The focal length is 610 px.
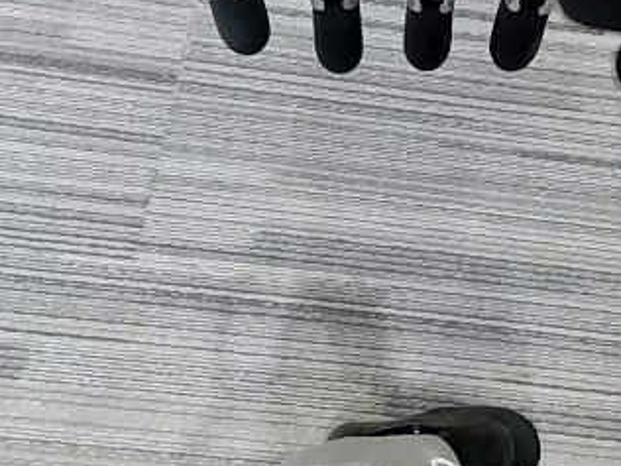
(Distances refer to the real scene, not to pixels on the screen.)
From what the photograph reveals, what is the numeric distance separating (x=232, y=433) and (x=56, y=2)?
18.53 inches

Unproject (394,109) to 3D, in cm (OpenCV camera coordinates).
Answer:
(8.8, -13.0, 63.0)

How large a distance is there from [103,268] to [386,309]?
262mm

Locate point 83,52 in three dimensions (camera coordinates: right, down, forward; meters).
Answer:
(-0.230, -0.186, 0.644)

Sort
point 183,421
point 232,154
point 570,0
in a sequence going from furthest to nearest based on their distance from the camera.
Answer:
point 232,154, point 183,421, point 570,0

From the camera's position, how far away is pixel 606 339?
0.569 metres

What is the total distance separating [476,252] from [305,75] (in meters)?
0.254

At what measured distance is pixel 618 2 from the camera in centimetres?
6.5

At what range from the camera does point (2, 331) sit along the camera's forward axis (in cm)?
58.0

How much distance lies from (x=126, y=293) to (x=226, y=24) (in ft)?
1.501

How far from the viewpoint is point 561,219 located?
601mm

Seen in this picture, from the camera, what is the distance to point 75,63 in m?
0.641

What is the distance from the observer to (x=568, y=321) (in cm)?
57.4

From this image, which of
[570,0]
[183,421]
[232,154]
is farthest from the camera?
[232,154]

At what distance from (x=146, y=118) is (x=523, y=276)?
15.87 inches

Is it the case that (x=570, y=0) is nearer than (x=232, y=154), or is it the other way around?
(x=570, y=0)

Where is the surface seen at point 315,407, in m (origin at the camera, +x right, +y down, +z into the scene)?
(0.006, 0.153, 0.558)

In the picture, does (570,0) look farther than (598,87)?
No

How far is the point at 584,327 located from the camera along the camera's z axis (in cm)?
57.2

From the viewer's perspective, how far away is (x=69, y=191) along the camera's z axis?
609mm

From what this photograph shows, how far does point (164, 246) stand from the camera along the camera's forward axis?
59.5 cm

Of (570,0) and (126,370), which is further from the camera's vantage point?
(126,370)

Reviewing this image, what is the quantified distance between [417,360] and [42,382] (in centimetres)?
32.6
